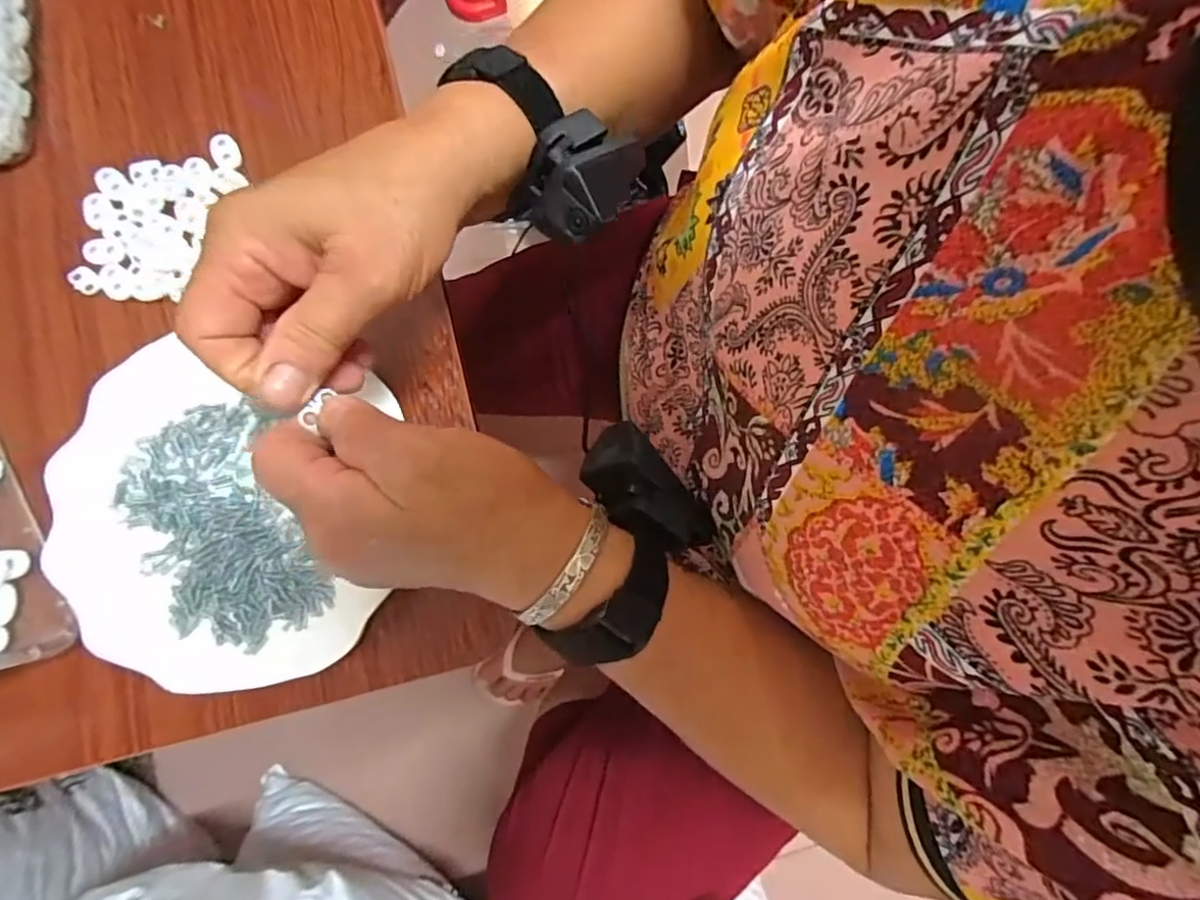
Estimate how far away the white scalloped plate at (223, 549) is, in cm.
31.8
